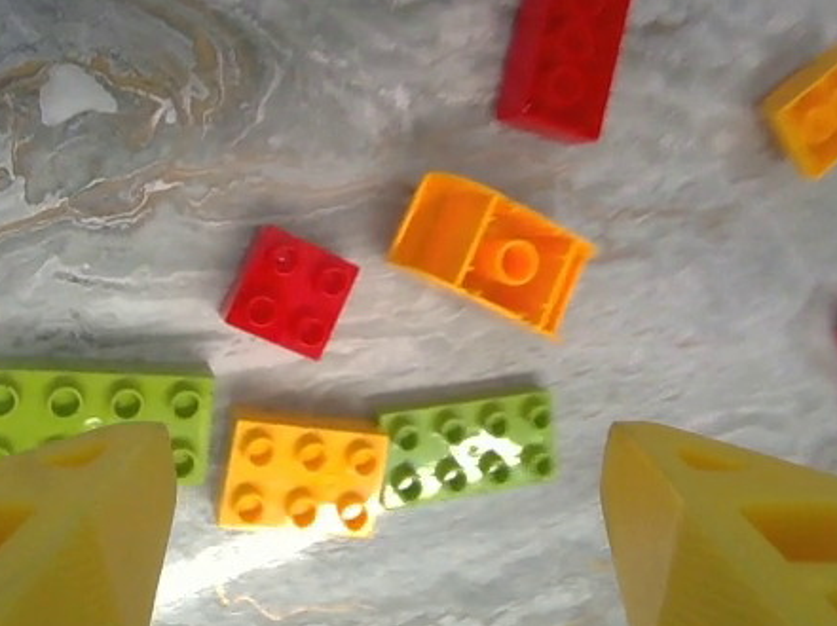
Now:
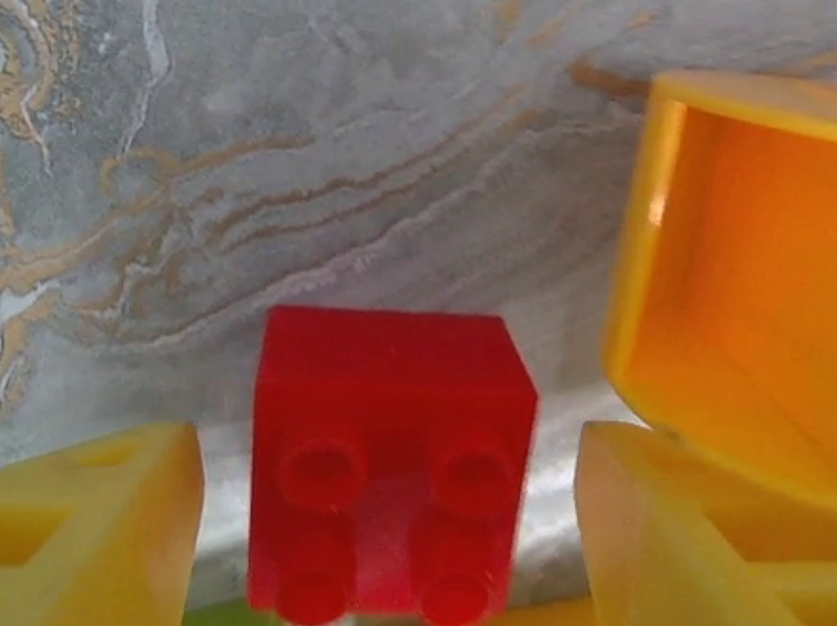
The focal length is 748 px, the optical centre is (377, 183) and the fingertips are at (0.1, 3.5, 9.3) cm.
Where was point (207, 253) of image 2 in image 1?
[244, 194]
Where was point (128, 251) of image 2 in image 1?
[215, 181]
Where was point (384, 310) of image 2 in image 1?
[302, 242]
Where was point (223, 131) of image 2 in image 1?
[270, 151]
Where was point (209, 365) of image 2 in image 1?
[224, 240]
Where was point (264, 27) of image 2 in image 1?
[298, 122]
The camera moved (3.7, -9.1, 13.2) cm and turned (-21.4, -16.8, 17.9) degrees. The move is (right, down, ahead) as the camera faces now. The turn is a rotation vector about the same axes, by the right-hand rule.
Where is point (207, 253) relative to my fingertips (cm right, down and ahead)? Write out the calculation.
In image 1: (244, 194)
Lens distortion: small
Corrected for the turn = (244, 194) rotated by (21.4, 16.8, -17.9) degrees = (427, -85)
Parallax in y = -85 − 253 = -338 px
Pixels from centre = -85 − 183 = -268 px
Depth = (focal length × move down − pixels from centre × move ahead) / parallax = (748 × (-9.1) − (-268) × 13.2) / (-338) = (-6806.8 − (-3537.6)) / (-338) = -3269.2 / (-338) = 9.7 cm
Right of the camera = (x − centre x) × depth / focal length = (207 − 377) × 9.7 / 748 = -2.2 cm
Down from the camera = (y − centre y) × depth / focal length = (253 − 183) × 9.7 / 748 = 0.9 cm
Offset = (right, down, depth) − fingertips = (-2.2, 0.9, 9.7) − (0.1, 3.5, 9.3) = (-2.3, -2.6, 0.4) cm
If I closed now, would that point be between the fingertips? no
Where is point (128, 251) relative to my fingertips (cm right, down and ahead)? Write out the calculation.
In image 1: (215, 181)
Lens distortion: small
Corrected for the turn = (215, 181) rotated by (21.4, 16.8, -17.9) degrees = (395, -88)
Parallax in y = -88 − 251 = -339 px
Pixels from centre = -88 − 183 = -271 px
Depth = (focal length × move down − pixels from centre × move ahead) / parallax = (748 × (-9.1) − (-271) × 13.2) / (-339) = (-6806.8 − (-3577.2)) / (-339) = -3229.6 / (-339) = 9.5 cm
Right of the camera = (x − centre x) × depth / focal length = (128 − 377) × 9.5 / 748 = -3.2 cm
Down from the camera = (y − centre y) × depth / focal length = (251 − 183) × 9.5 / 748 = 0.9 cm
Offset = (right, down, depth) − fingertips = (-3.2, 0.9, 9.5) − (0.1, 3.5, 9.3) = (-3.3, -2.6, 0.2) cm
If I closed now, would that point be between the fingertips? no
